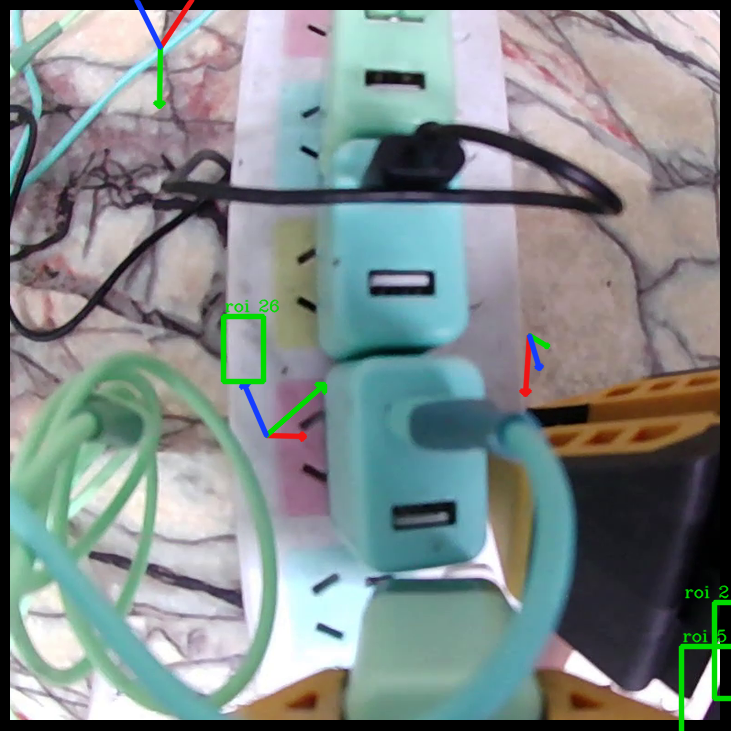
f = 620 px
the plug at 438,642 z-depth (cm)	7.6
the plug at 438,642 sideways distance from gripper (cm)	0.4 right
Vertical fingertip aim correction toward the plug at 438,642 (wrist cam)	up
